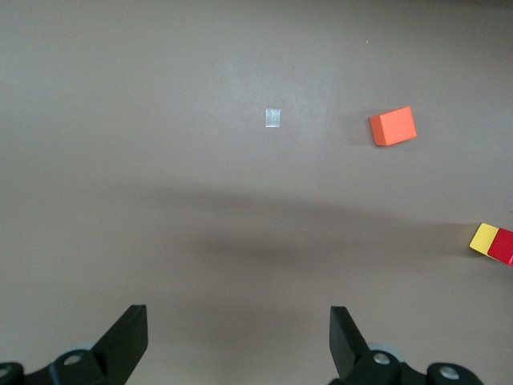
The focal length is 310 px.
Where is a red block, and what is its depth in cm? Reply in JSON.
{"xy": [501, 248], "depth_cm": 49.8}
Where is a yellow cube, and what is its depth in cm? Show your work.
Location: (483, 238)
Edge pixels: (479, 251), (489, 224)
Size in pixels = sqrt((489 - 479)^2 + (251 - 224)^2) = 29 px
Real size ≈ 4.9 cm
Distance = focal length * real size / size in pixels = 310 * 4.9 / 29 = 52.4 cm
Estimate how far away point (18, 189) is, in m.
0.55
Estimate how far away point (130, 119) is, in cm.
52.7
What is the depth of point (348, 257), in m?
0.57
